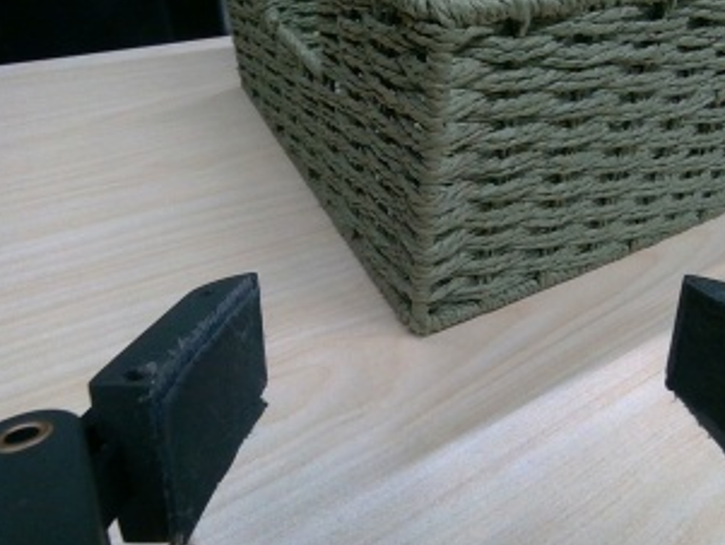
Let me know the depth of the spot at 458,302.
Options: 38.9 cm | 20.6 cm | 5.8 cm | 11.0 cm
20.6 cm
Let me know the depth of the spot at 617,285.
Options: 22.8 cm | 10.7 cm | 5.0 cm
22.8 cm
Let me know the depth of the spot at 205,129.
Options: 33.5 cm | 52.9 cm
33.5 cm
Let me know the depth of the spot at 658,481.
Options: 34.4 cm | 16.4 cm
16.4 cm
